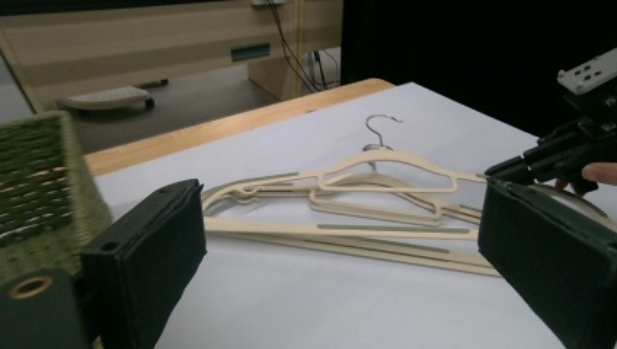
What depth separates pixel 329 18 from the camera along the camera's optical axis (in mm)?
1703

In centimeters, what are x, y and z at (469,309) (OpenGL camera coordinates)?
(14.3, -12.0, -28.0)

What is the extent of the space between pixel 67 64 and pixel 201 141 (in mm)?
1044

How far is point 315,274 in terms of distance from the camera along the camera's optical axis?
30.2 cm

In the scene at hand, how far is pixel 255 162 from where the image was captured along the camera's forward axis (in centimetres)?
44.1

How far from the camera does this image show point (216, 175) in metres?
0.414

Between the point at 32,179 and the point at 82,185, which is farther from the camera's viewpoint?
the point at 32,179

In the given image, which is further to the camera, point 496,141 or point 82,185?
point 496,141

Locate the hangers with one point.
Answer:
(364, 211)

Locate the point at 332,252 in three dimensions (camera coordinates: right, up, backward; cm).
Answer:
(2.4, -8.0, -32.4)

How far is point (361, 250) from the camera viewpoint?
325 mm

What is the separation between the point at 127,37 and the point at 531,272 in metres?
1.501

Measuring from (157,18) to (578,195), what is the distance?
4.743 ft

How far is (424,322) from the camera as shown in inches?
10.60

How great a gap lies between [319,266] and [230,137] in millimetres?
266

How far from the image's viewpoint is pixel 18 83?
1092 millimetres

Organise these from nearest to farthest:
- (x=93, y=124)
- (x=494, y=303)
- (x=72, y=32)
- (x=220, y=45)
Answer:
(x=494, y=303) < (x=72, y=32) < (x=220, y=45) < (x=93, y=124)

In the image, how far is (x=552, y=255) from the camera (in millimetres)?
71
